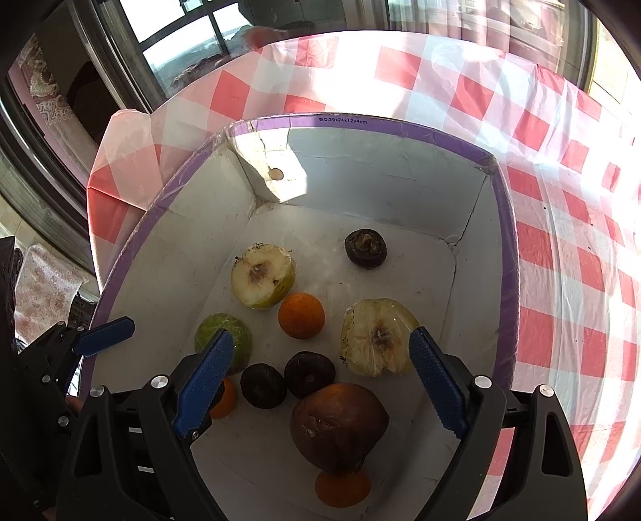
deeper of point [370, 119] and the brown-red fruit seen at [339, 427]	Point [370, 119].
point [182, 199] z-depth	0.192 m.
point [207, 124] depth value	0.215 m.
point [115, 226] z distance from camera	0.152 m.
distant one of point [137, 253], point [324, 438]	Point [137, 253].
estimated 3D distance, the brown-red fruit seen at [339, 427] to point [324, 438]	0.012 m.
